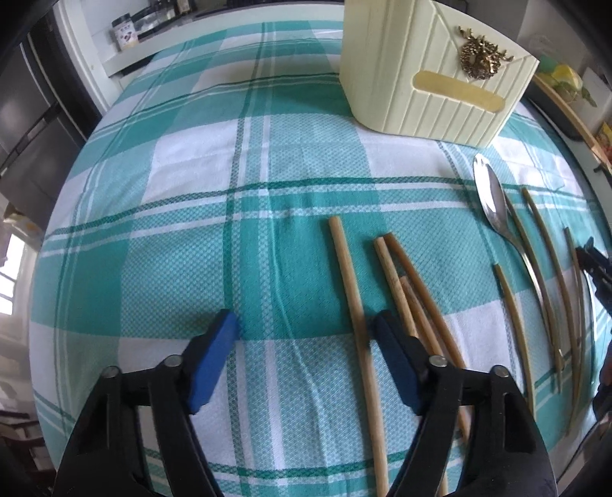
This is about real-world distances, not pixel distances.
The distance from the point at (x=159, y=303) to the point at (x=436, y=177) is 213 mm.
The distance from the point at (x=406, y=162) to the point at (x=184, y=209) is 168 mm.
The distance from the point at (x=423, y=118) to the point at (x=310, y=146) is 99 mm.
